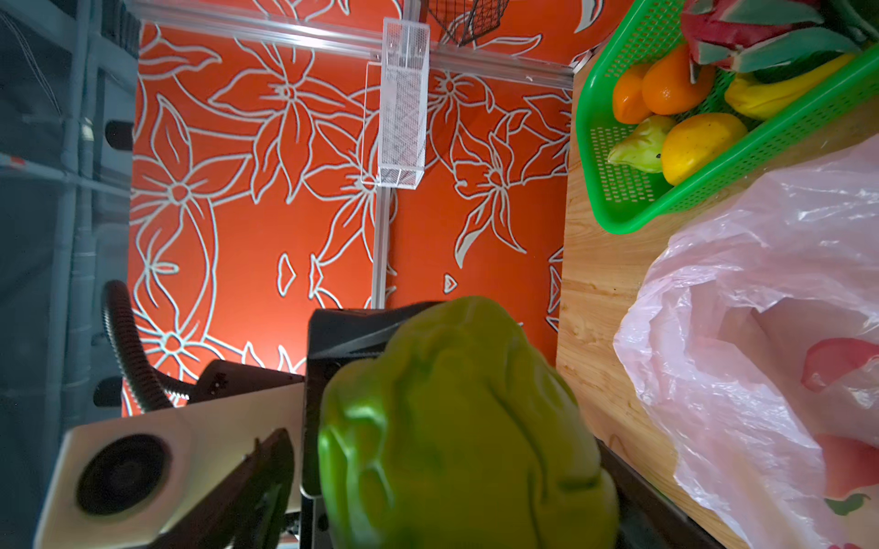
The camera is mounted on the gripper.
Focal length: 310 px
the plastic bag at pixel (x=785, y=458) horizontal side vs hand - right
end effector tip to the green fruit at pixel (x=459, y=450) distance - 1.4 inches
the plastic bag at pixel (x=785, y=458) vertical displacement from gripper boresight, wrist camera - down 5.8 inches
